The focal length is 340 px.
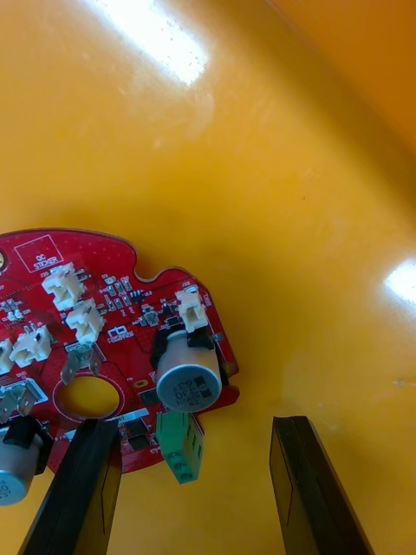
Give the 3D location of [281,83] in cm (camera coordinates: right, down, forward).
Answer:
(2.1, -4.7, 8.6)

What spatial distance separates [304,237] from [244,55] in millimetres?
50

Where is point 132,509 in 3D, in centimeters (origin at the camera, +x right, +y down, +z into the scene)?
(-2.6, 9.1, 12.8)

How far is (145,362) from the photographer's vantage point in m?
0.099

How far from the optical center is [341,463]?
12.2 cm

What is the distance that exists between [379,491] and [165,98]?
15.4cm

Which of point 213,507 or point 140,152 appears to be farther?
point 213,507

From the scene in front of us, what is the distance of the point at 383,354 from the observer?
10.9 cm

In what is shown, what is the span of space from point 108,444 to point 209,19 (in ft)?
0.359

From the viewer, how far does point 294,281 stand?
0.101 m

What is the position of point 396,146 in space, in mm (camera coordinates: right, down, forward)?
(53, -33, 91)

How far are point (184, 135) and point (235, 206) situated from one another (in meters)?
0.023

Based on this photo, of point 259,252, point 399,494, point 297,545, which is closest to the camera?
point 297,545

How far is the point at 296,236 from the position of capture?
0.319 ft

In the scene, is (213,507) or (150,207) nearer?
(150,207)

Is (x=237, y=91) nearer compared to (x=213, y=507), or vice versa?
(x=237, y=91)

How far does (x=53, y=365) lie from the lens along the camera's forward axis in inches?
3.74

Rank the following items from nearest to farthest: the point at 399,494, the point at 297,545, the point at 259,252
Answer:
the point at 297,545 → the point at 259,252 → the point at 399,494

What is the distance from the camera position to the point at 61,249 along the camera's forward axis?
0.266 feet

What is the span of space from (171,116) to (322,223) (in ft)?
0.166

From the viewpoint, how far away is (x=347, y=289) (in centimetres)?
10.2

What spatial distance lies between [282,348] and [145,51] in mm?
91

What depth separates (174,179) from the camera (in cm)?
9.2
